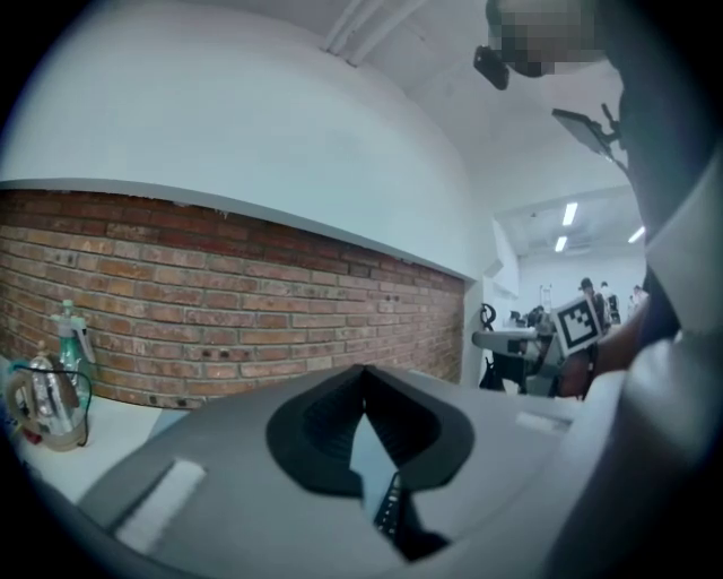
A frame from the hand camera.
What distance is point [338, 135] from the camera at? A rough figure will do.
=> Close to 59 cm.
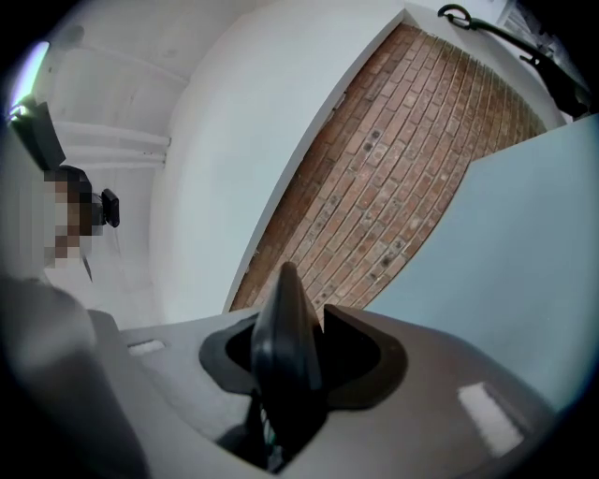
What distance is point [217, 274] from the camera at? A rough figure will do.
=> Close to 81 cm.
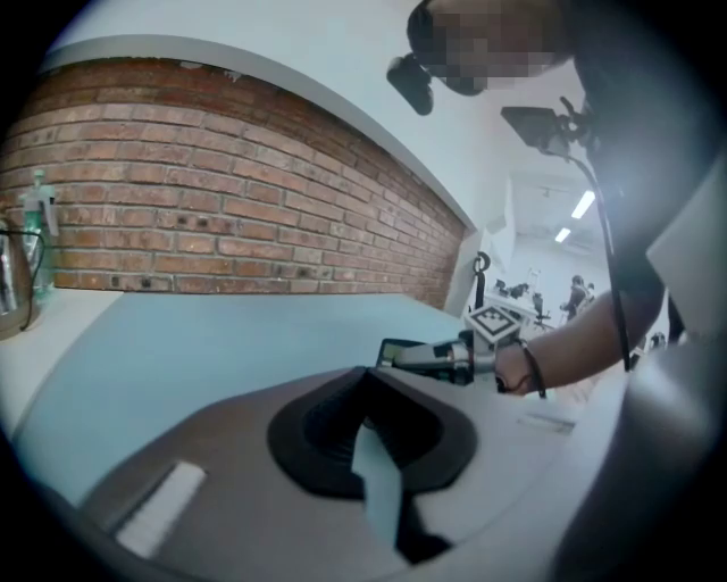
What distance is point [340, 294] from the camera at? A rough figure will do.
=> Close to 73 cm.
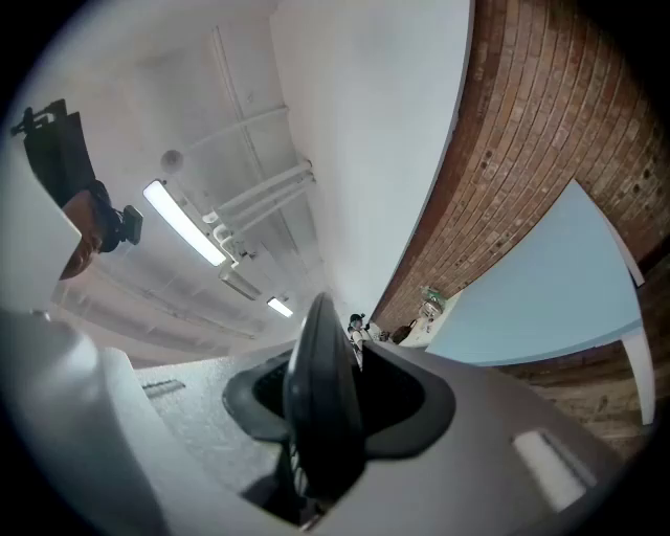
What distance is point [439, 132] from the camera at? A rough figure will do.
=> Close to 58 cm.
